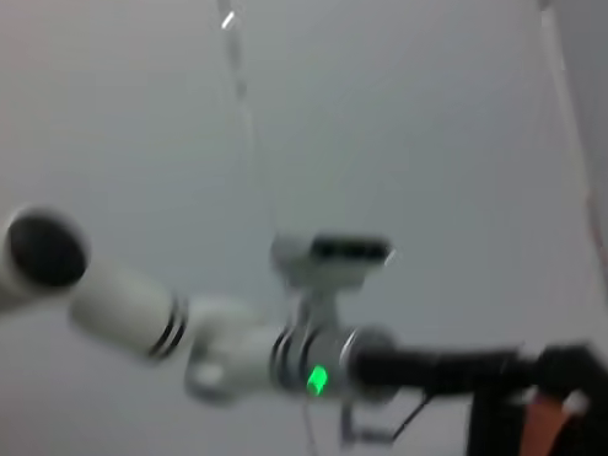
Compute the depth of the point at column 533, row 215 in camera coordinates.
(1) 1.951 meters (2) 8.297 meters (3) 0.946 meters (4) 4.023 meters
(3)

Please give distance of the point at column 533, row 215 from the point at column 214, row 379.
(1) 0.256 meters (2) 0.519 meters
(2)

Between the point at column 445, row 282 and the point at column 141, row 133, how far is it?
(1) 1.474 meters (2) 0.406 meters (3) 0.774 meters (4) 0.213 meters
(2)

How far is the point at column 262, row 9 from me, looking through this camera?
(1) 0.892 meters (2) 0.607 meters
(1)

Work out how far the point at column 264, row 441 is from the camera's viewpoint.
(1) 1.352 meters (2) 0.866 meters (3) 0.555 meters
(2)

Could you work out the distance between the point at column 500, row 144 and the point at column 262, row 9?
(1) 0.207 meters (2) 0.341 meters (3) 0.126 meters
(2)

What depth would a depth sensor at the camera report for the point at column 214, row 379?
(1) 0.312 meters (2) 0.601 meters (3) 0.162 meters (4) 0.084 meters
(2)

